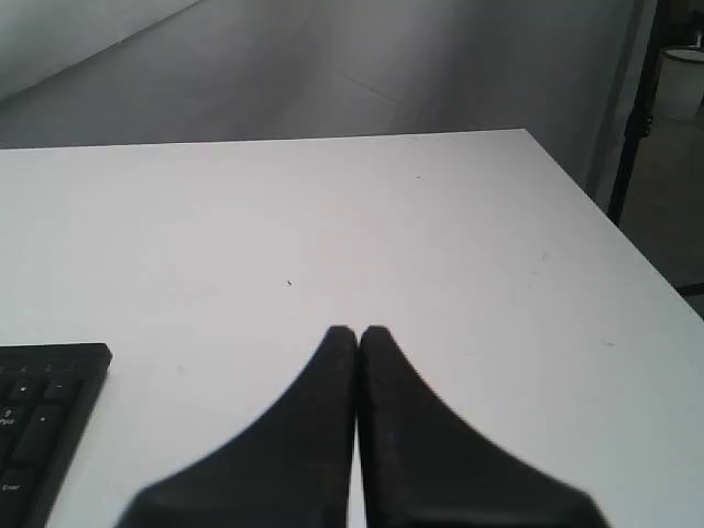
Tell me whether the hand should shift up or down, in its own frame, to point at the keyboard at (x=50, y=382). down
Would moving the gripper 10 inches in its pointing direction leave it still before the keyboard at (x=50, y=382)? no
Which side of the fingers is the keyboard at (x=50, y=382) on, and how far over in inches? left: 6.3 inches
